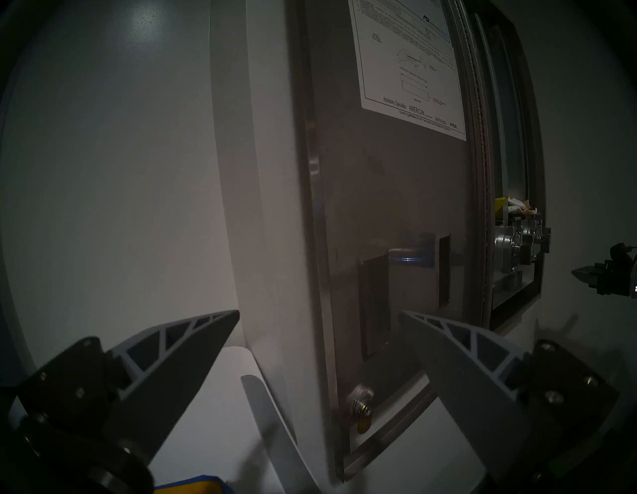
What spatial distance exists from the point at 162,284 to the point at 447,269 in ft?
1.50

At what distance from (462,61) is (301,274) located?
38.6 cm

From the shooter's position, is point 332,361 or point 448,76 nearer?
point 332,361

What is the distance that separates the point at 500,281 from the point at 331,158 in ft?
1.32

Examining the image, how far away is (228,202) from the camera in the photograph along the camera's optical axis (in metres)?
0.40

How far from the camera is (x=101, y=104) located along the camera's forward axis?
1.074 feet

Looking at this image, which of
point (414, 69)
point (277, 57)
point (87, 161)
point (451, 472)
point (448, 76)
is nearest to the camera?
point (277, 57)

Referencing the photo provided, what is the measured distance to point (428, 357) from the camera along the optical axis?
87 millimetres

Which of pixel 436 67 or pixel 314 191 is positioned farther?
pixel 436 67

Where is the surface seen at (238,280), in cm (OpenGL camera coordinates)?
(-14.8, -6.1, -44.3)

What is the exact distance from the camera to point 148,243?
39.8 cm

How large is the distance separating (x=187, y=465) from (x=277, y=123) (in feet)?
1.14

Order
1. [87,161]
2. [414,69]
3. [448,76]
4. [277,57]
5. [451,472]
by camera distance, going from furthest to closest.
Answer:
[451,472] > [87,161] > [448,76] > [414,69] > [277,57]

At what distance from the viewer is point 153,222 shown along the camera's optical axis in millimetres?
398

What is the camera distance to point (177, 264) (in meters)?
0.43

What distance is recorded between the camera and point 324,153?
0.17 metres

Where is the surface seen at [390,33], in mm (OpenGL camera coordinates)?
(69, 205, -198)

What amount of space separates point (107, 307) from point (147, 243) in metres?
0.14

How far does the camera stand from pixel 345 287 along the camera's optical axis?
185 mm

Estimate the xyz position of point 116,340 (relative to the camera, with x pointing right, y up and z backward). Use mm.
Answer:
(-365, -168, -378)

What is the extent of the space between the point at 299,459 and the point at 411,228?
262mm

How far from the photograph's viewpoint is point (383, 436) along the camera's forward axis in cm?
22.5

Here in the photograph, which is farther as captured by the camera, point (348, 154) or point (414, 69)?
point (414, 69)
